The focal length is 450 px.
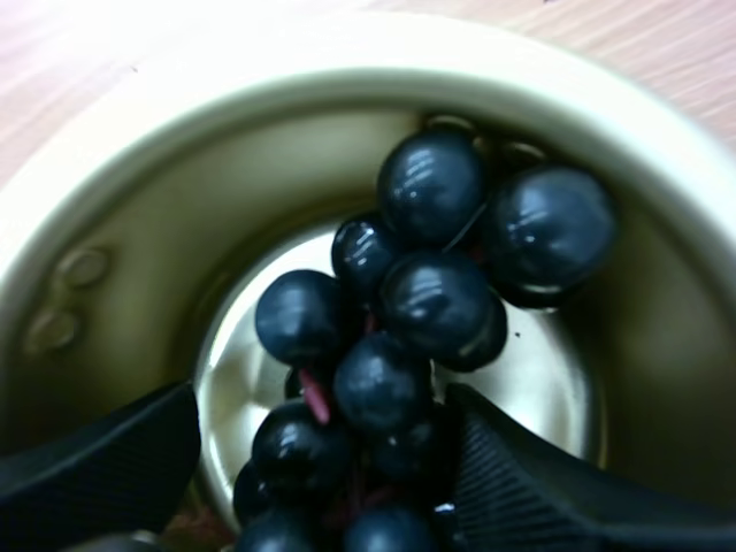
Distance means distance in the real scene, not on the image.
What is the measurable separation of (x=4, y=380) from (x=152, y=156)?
0.181 ft

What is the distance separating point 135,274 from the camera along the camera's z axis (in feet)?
0.350

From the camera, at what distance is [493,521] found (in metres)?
0.079

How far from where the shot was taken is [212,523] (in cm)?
14.2

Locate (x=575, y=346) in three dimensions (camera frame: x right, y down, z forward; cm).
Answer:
(5.8, 1.9, 12.5)

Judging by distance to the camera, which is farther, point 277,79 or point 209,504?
point 209,504

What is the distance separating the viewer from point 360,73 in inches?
2.97

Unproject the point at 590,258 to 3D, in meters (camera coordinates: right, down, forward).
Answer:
(0.040, -0.004, 0.081)

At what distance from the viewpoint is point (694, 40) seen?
0.130 metres

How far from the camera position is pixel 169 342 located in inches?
5.20

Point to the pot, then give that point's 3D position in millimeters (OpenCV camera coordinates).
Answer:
(105,196), at (-51, -16, 85)

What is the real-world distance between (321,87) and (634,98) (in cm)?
5.1

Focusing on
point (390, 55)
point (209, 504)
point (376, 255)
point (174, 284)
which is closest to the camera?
point (390, 55)

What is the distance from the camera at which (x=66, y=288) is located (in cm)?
9.3

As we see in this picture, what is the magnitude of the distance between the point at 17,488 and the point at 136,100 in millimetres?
62

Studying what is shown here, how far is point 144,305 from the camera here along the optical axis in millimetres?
116

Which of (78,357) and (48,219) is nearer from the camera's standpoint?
(48,219)

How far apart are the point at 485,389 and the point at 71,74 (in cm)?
18.0
